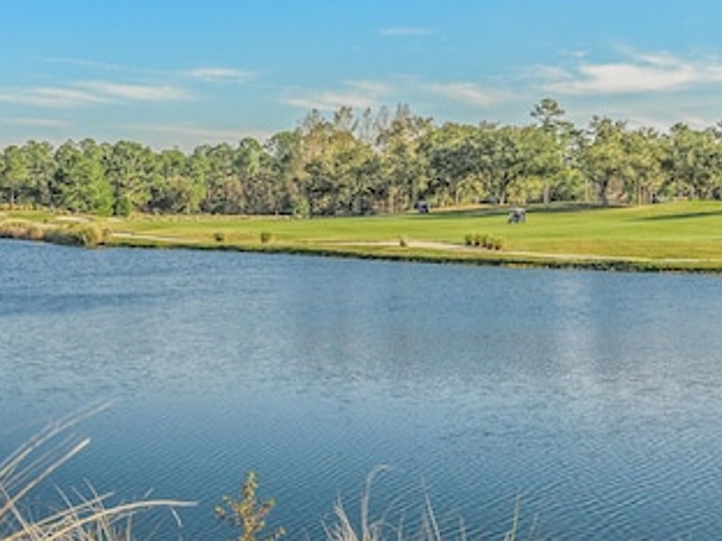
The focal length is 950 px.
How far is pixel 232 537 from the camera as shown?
9.02 m

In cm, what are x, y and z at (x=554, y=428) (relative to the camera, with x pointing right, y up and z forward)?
(274, -223, 1358)

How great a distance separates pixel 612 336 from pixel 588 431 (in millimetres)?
9269

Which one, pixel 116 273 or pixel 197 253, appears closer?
pixel 116 273

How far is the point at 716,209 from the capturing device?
72633mm

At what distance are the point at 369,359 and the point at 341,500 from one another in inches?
358

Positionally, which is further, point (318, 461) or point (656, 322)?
point (656, 322)

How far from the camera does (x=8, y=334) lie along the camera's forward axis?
22.5 meters

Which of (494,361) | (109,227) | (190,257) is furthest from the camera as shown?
(109,227)

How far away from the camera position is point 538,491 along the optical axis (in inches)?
422

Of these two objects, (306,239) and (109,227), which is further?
(109,227)

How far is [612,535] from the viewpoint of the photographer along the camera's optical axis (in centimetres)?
940

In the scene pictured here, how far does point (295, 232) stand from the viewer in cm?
6489

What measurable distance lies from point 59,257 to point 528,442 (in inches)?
1602

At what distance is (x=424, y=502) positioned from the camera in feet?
33.6

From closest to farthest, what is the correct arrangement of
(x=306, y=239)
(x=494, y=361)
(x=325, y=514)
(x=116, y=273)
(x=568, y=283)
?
(x=325, y=514)
(x=494, y=361)
(x=568, y=283)
(x=116, y=273)
(x=306, y=239)

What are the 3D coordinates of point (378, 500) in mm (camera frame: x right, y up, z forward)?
(192, -2435, 10319)

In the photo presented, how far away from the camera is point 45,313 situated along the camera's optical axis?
2673 centimetres

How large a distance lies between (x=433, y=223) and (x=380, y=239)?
615 inches

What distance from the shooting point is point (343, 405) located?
49.0 feet

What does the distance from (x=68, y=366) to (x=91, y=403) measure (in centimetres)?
368

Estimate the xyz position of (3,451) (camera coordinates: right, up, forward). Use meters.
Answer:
(-4.38, -2.21, 12.03)

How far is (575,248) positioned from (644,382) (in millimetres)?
30428
